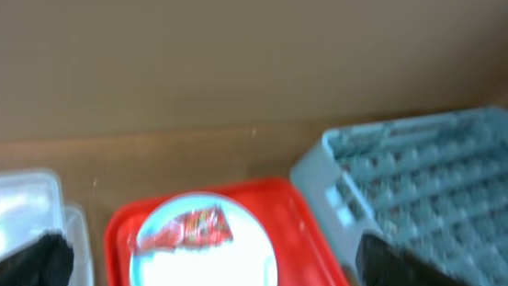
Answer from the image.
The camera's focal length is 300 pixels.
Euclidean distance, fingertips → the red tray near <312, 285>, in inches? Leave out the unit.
14.7

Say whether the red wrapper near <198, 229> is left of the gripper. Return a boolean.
true

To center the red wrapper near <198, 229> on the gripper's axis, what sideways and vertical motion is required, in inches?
0.8 left / 8.4 down

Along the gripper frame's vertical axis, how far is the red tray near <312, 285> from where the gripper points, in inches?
11.1 down

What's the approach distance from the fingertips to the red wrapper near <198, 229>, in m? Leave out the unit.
0.242

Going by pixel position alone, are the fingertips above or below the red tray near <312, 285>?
above

